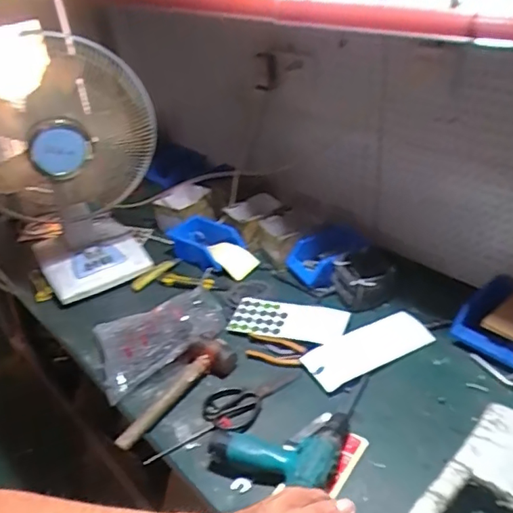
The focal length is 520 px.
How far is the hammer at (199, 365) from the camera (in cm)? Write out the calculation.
Edge pixels: (114, 444), (235, 353)
Actual size parallel to the image plane ≈ 28.5 cm
Size in pixels = √((235 - 114)² + (444 - 353)²) = 151 px
Depth = focal length × actual size / size in pixels = 520 × 28.5 / 151 = 98.1 cm
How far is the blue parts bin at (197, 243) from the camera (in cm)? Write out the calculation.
Edge pixels: (166, 235), (241, 236)
Actual size parallel to the image plane ≈ 19.7 cm
Size in pixels = √((241 - 166)² + (236 - 235)²) = 75 px
Depth = focal length × actual size / size in pixels = 520 × 19.7 / 75 = 136.6 cm
